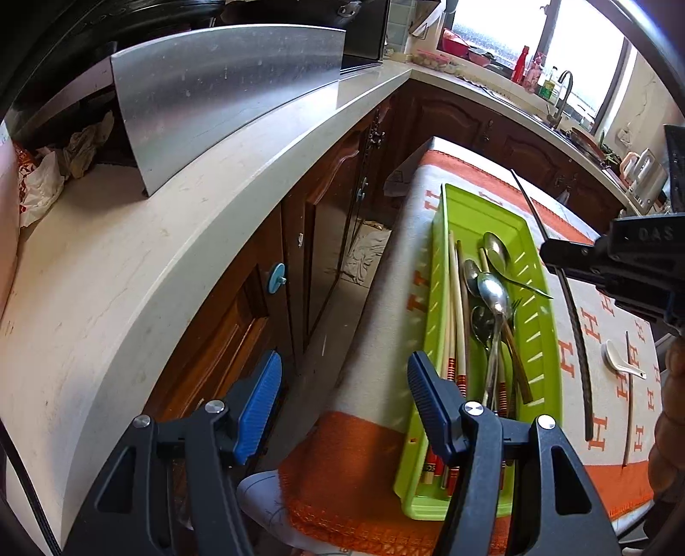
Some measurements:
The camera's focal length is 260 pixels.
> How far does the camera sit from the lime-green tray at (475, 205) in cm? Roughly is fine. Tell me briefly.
Estimated at 26 cm.
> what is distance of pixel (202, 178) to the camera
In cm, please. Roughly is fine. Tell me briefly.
13 cm or so.
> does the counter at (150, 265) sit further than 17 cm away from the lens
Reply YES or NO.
NO
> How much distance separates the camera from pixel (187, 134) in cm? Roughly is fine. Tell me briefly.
About 12 cm.
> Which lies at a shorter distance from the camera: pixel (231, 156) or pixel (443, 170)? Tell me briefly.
Pixel (231, 156).
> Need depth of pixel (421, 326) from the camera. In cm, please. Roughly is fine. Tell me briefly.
Close to 21 cm.
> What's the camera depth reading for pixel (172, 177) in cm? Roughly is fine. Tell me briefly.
Approximately 13 cm.
